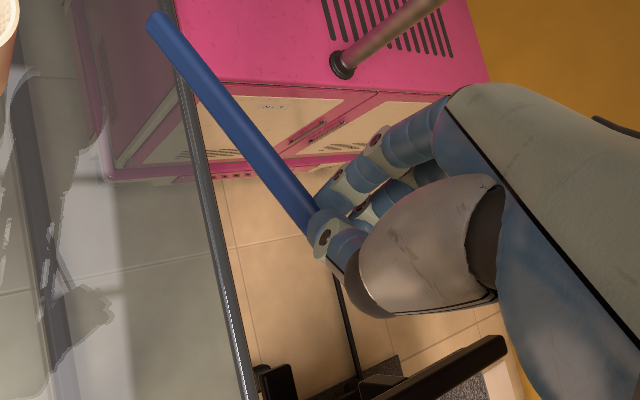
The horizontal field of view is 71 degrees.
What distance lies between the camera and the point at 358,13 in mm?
807

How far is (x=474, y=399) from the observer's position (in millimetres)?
952

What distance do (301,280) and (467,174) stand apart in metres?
1.280

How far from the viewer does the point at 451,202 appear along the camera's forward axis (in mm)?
78

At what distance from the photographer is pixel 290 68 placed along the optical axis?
679mm

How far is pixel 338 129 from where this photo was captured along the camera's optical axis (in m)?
1.002

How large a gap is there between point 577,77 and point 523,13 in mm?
327

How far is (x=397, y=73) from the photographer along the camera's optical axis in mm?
835

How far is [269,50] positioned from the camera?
0.663m

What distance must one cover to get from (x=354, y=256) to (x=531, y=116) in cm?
5.1

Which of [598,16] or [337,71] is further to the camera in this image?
[598,16]

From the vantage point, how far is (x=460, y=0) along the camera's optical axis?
1.046m

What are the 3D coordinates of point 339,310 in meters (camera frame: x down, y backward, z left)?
(0.344, -1.394, -0.061)

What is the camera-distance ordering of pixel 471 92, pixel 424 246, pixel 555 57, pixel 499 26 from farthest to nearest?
1. pixel 499 26
2. pixel 555 57
3. pixel 471 92
4. pixel 424 246

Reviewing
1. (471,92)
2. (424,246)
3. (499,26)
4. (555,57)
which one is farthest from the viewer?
(499,26)

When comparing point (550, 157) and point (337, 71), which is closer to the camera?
point (550, 157)

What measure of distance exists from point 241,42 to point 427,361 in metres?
1.315

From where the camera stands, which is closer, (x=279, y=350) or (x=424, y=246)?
(x=424, y=246)

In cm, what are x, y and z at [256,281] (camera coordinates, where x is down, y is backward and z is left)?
(22.7, -124.9, 17.7)

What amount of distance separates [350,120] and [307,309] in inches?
24.63

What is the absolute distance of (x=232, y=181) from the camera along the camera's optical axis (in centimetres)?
127.9

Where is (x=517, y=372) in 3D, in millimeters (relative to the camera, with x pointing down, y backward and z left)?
(717, -1860, -821)

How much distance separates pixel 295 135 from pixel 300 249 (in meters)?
0.489
